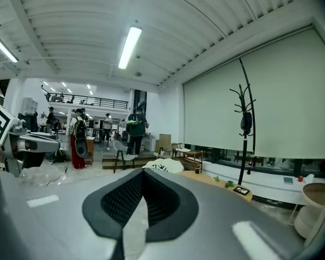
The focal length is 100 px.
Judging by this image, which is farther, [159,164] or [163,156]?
[163,156]

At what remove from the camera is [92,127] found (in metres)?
3.963

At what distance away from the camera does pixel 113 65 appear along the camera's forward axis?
6.263 feet

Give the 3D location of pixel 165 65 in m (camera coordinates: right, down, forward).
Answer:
(0.134, -1.750, 2.314)

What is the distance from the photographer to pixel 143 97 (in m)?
5.309

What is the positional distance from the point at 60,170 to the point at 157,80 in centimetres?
385.9

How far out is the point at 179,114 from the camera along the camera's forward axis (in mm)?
2735

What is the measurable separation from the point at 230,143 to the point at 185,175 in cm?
112.6

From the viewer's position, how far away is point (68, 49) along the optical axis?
1.067 meters

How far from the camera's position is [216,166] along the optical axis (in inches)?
75.02

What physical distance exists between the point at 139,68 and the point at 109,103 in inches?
120.03

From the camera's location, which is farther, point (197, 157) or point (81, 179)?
point (197, 157)

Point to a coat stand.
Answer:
(243, 128)

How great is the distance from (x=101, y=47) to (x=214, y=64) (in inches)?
100.35

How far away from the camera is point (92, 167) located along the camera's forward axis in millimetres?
2023

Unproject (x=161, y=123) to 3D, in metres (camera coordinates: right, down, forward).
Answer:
(-0.008, -0.223, 3.423)

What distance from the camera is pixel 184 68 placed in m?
2.342

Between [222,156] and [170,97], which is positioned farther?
[170,97]

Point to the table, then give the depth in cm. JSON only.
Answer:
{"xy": [220, 183], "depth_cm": 105.7}
